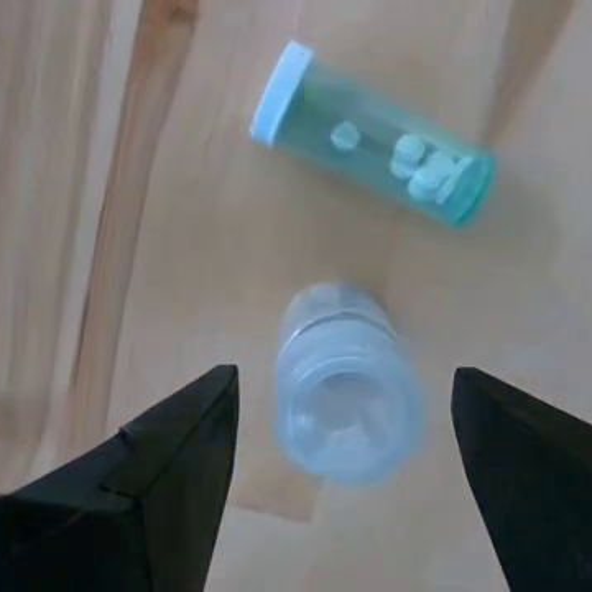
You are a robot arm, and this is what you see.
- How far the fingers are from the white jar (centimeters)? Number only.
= 0.7
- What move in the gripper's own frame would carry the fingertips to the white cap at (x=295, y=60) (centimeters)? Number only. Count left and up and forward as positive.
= (1.3, 6.6, 4.5)
